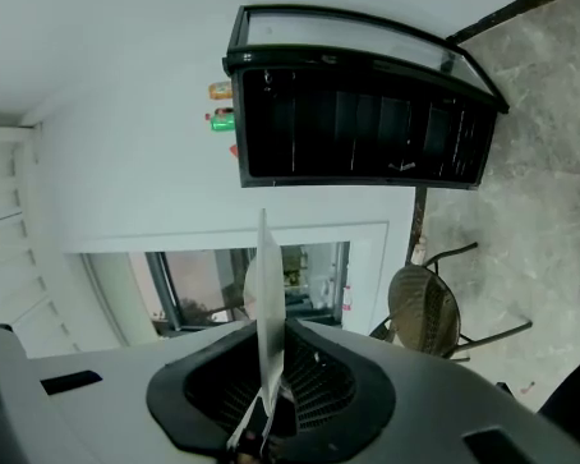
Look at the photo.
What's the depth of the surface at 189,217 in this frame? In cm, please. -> I'd estimate 92.1 centimeters.
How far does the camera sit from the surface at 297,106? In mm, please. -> Maybe 681 millimeters.
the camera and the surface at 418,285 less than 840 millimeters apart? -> Yes
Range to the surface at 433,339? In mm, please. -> About 460 millimeters from the camera.
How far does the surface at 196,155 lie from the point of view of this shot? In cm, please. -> The camera is 81.5 centimeters from the surface at 196,155.
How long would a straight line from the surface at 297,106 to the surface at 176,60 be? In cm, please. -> About 62.8 centimeters apart.
